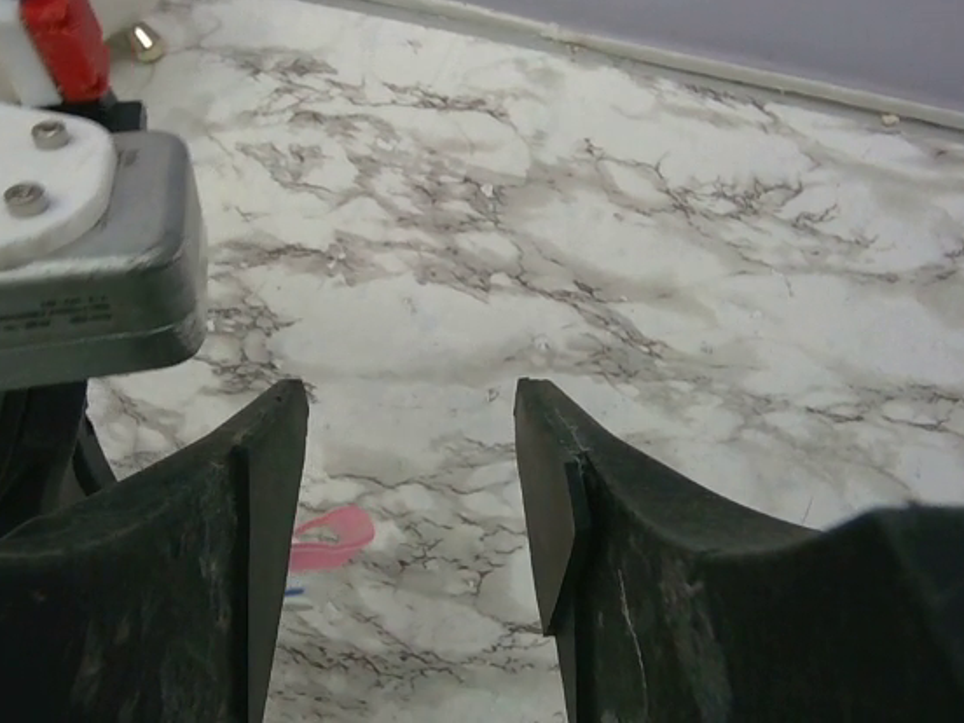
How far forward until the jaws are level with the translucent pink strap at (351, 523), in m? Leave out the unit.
0.066
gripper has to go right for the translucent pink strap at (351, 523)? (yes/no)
No.
